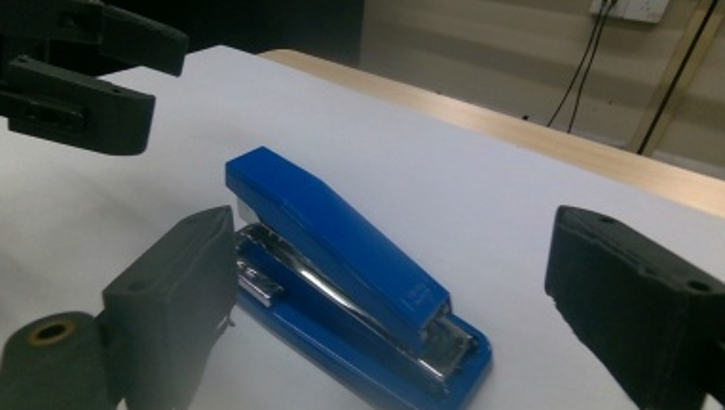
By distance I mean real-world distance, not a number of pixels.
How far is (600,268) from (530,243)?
16.9 centimetres

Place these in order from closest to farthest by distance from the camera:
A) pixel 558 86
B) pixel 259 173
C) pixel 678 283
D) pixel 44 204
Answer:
pixel 678 283
pixel 259 173
pixel 44 204
pixel 558 86

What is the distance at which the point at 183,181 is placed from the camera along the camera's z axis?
27.2cm

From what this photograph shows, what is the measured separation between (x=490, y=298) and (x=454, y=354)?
0.054 meters

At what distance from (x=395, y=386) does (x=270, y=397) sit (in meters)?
0.048

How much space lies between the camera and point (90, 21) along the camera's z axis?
0.616 ft

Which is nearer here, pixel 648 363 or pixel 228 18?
pixel 648 363

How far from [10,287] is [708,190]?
459mm

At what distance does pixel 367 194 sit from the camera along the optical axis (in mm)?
267

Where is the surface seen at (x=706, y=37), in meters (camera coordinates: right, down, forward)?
(0.863, -0.421, 1.045)

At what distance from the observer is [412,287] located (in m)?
0.153

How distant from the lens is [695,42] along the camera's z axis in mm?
1060

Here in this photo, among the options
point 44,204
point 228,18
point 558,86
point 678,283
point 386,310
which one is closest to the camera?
point 678,283

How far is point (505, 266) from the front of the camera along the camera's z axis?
0.218 m

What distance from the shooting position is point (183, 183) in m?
0.271

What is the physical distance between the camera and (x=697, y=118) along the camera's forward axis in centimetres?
113.1

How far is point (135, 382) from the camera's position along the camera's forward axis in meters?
0.066

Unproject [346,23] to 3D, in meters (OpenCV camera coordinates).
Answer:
(-0.047, -0.518, 1.171)

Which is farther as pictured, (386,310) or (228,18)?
(228,18)

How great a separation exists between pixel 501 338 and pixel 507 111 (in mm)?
1338

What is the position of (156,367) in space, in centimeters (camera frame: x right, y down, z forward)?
(-3.4, 2.7, 6.6)

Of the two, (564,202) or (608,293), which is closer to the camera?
(608,293)
